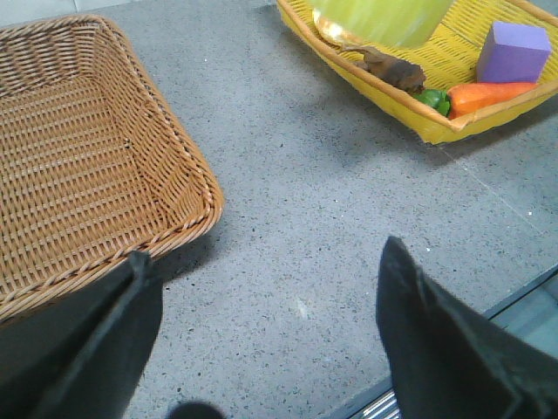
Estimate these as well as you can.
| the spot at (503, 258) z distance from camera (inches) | 15 |
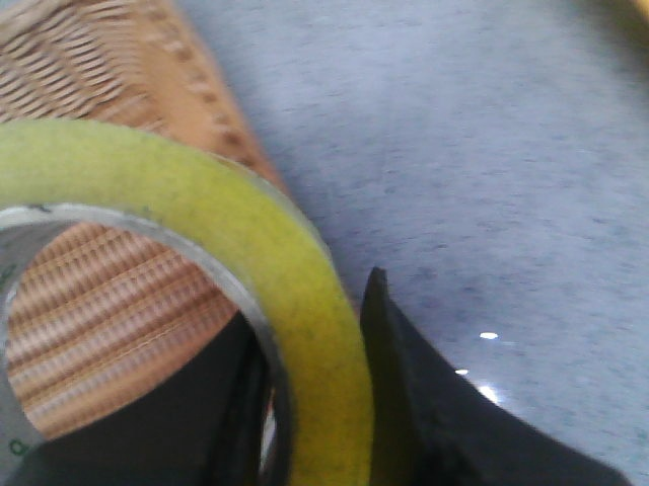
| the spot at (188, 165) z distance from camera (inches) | 4 |
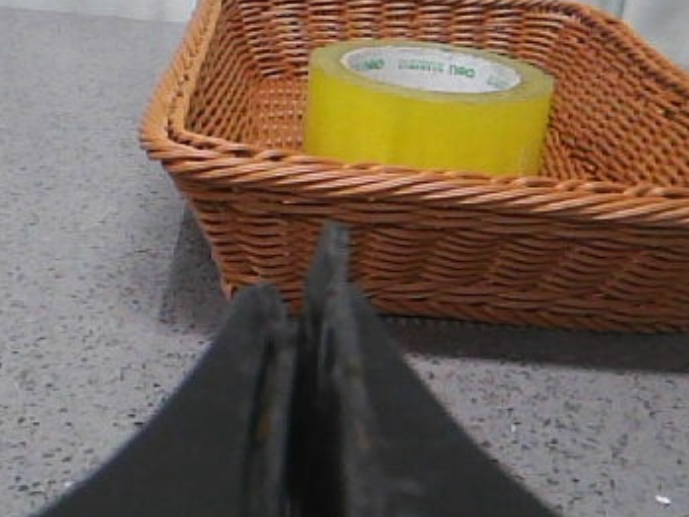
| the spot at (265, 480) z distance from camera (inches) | 3 |
